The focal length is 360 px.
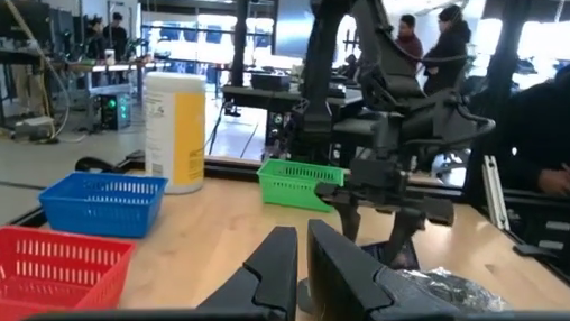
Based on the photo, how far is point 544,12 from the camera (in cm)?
371.0

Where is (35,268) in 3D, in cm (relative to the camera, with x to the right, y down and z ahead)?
(-26.9, 11.7, 37.2)

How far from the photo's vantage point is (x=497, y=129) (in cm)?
72.2

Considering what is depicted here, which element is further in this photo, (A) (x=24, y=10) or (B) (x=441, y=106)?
(A) (x=24, y=10)

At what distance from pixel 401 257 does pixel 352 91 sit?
932 millimetres

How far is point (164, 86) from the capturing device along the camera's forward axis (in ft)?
2.019

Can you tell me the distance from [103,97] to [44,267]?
14.012 ft

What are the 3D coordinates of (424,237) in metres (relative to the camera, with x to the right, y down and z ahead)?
(0.223, 0.124, 0.591)

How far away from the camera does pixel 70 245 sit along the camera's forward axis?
1.213 ft

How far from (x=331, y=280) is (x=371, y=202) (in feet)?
1.368

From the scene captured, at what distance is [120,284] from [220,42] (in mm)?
3912

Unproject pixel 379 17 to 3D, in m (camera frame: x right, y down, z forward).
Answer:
(0.138, -0.210, 0.545)

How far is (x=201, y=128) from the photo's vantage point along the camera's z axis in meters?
0.670

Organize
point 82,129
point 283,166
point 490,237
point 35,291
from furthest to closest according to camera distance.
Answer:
point 82,129 > point 283,166 > point 490,237 > point 35,291

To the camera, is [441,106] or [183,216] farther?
[183,216]

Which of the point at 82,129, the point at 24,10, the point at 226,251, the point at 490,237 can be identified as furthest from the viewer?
the point at 82,129

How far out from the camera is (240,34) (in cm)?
137.0

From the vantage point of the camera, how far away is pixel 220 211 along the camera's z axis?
60.9 centimetres

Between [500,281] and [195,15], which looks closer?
[500,281]

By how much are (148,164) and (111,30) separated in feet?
13.821

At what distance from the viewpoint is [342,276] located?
72 mm

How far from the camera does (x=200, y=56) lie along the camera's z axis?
4.047 meters

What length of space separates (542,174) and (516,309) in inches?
19.06
